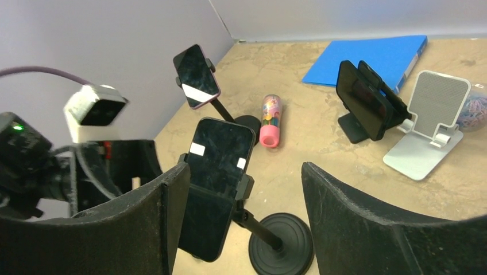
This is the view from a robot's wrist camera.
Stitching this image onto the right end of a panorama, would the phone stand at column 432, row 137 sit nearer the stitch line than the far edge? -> no
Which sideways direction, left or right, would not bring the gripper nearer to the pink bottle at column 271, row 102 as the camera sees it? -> left
